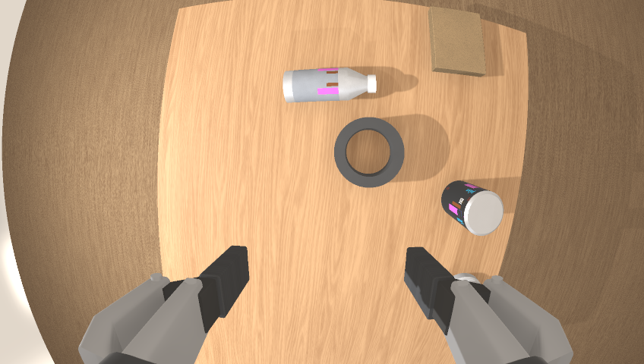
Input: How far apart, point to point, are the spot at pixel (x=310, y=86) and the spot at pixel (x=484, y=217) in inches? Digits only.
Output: 13
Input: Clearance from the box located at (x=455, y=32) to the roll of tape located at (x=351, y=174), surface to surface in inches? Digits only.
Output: 5
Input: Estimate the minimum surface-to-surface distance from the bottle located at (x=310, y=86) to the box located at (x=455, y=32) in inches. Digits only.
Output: 4
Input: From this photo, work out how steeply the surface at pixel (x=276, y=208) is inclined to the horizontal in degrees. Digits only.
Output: 0
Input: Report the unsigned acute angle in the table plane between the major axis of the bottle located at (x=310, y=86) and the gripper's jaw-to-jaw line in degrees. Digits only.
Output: 1
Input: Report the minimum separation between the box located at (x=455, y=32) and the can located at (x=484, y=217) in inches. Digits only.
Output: 8
